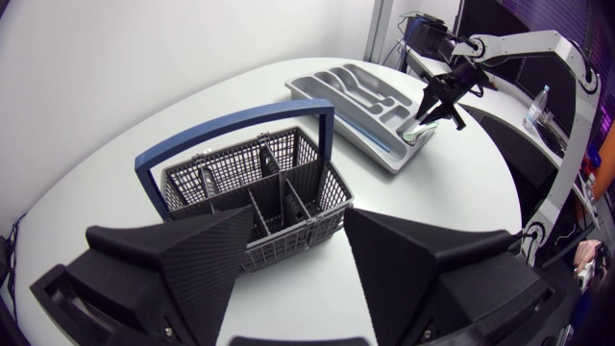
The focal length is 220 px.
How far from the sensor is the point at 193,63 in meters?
0.57

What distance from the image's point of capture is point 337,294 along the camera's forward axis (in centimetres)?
27.1

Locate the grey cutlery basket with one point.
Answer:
(240, 183)

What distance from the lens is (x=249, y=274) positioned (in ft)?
0.94

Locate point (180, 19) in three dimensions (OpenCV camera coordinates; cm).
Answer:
(-32.5, -37.8, 44.8)

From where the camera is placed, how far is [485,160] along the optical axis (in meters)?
0.48

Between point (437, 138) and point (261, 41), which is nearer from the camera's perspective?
point (437, 138)

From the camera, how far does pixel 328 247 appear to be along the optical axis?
12.75 inches

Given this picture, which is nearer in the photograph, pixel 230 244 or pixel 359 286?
pixel 230 244

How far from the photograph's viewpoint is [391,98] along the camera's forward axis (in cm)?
55.4

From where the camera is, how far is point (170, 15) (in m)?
0.42

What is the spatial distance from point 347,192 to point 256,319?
0.22m

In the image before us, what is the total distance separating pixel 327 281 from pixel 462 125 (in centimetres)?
40.4

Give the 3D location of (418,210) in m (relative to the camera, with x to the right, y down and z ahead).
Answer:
(0.235, 0.104, 0.372)

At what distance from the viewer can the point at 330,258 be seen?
1.023 ft

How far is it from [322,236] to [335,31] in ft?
3.18

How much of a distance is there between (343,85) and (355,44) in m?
0.69

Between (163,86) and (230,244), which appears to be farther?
(163,86)
